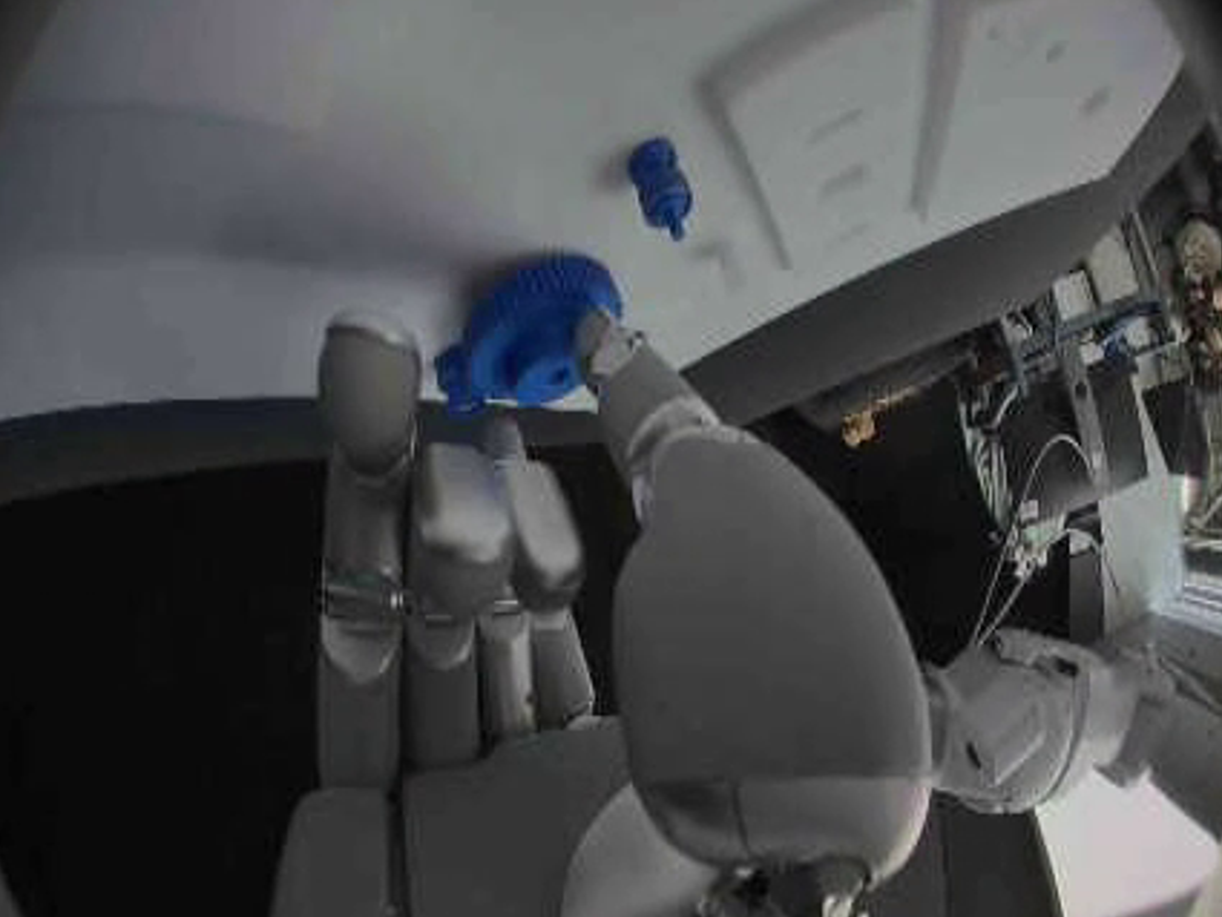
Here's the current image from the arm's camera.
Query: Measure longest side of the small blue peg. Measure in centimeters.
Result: roughly 2.3cm
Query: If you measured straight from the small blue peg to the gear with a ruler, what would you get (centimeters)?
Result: roughly 6.2cm
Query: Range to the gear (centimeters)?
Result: roughly 12.3cm
